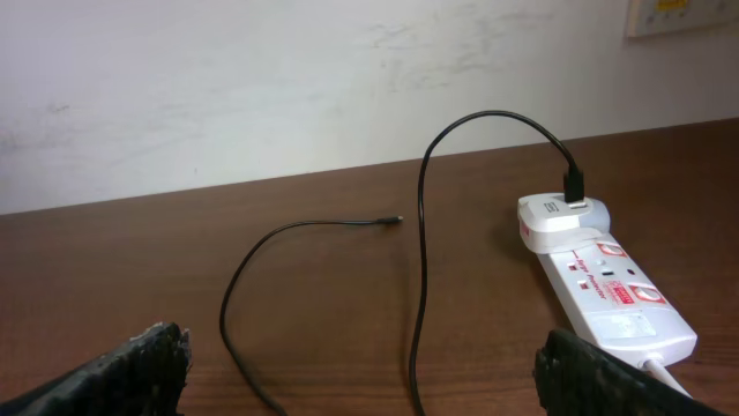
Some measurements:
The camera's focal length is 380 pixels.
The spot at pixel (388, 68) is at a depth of 0.55 m.
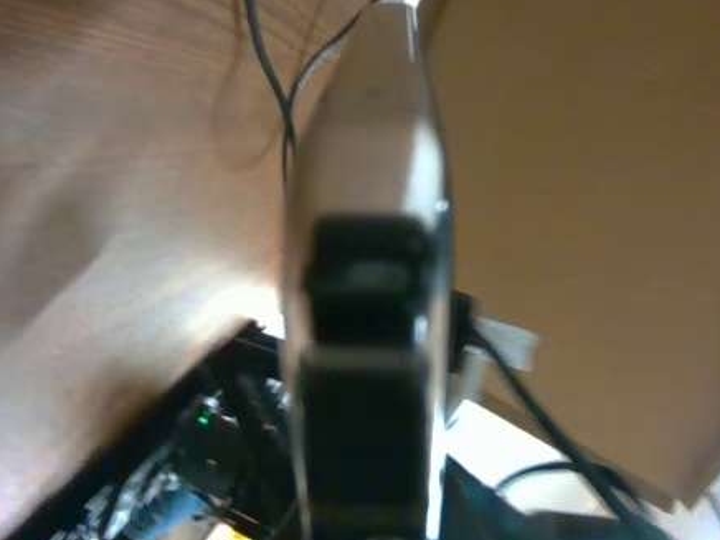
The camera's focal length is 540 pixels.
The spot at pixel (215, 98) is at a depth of 0.29 m.
